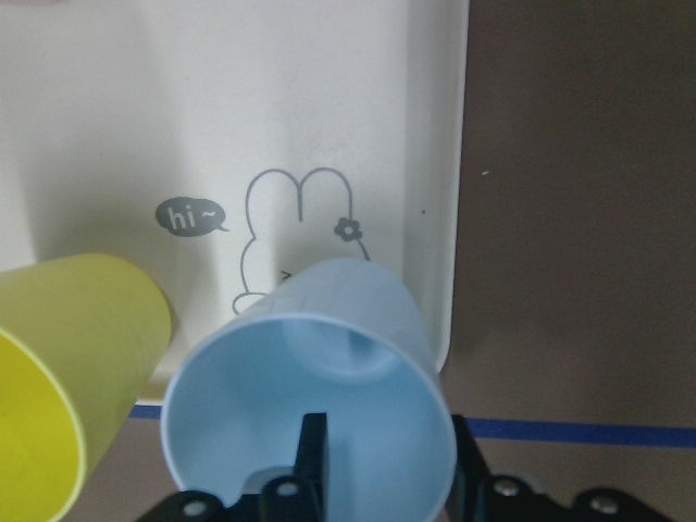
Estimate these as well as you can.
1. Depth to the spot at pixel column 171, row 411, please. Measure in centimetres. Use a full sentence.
Relative to the camera, the spot at pixel column 171, row 411 sits at a depth of 14.1 centimetres.
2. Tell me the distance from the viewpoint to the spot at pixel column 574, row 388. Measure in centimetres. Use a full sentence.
The spot at pixel column 574, row 388 is at a depth of 21.3 centimetres.
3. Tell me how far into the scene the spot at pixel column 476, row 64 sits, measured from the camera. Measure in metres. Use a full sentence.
From the lens, the spot at pixel column 476, row 64 is about 0.177 metres away.
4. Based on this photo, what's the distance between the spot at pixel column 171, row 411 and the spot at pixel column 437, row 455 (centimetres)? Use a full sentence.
Taking depth into account, the spot at pixel column 171, row 411 and the spot at pixel column 437, row 455 are 7.8 centimetres apart.
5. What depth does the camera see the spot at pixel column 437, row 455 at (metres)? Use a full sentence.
The depth of the spot at pixel column 437, row 455 is 0.150 metres.
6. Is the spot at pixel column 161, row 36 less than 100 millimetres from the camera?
No
